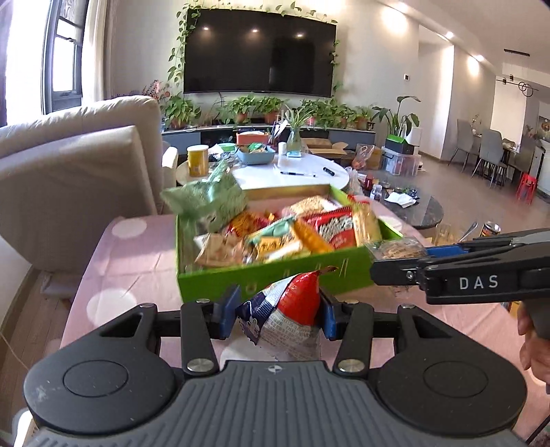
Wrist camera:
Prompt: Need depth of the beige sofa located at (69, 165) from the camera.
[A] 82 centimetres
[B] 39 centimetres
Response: [B]

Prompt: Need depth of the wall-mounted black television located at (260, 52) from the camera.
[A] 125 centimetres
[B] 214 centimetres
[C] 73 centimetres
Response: [B]

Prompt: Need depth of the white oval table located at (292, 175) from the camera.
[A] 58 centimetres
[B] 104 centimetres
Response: [B]

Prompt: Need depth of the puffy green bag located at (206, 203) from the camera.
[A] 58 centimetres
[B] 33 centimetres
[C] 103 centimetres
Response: [B]

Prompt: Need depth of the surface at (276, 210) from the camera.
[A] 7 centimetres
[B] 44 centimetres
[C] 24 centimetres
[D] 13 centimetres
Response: [B]

